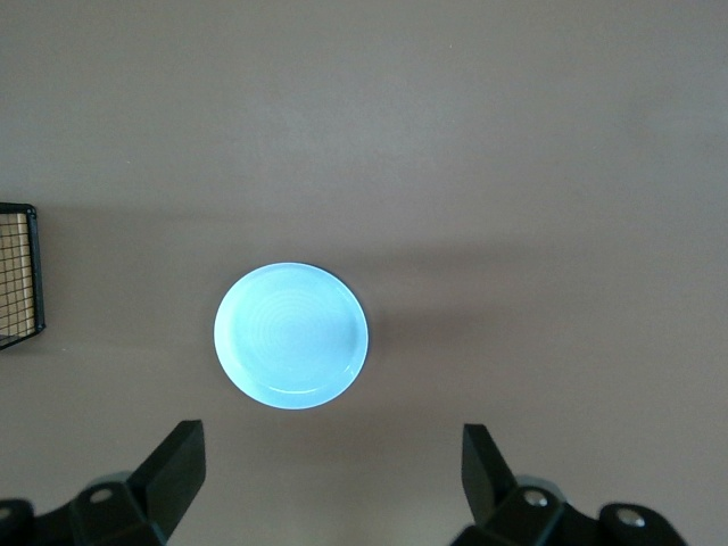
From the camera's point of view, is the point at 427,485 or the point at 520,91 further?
the point at 427,485

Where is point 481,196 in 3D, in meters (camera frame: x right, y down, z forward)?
(0.135, -0.092, 0.516)

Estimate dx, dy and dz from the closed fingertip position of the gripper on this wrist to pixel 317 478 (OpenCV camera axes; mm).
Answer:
(-55, 212, 421)

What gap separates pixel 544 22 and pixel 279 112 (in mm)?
310

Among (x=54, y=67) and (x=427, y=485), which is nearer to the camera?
(x=54, y=67)

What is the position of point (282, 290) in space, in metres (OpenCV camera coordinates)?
(-0.102, 0.019, 0.536)

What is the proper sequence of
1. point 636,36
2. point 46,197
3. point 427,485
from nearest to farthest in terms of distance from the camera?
point 636,36 < point 46,197 < point 427,485

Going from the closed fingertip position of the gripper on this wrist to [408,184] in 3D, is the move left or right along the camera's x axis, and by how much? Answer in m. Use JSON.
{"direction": "right", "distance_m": 0.060}

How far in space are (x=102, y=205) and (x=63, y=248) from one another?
0.248 feet

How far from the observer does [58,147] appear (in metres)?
0.51

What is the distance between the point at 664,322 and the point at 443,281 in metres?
0.28

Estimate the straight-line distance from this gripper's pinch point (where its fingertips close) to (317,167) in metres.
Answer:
0.40

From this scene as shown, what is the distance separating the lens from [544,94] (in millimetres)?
494

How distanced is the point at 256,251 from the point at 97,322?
0.735 ft

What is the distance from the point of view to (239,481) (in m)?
0.59

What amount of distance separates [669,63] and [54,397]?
0.85m

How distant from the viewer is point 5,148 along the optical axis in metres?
0.51

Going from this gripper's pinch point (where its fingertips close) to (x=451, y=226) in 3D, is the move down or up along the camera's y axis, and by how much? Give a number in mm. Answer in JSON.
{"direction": "up", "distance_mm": 117}

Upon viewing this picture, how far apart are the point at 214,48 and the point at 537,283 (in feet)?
1.52

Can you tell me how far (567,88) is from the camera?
493 millimetres

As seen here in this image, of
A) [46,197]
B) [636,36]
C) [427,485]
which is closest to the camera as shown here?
[636,36]

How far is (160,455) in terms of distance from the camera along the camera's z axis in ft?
0.41

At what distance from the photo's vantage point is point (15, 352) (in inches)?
21.88

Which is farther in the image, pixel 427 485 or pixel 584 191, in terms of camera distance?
pixel 427 485

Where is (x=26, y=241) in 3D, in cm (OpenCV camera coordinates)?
(-40.6, -3.9, 52.0)

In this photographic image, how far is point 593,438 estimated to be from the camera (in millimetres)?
571

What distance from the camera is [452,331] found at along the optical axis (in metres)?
0.55
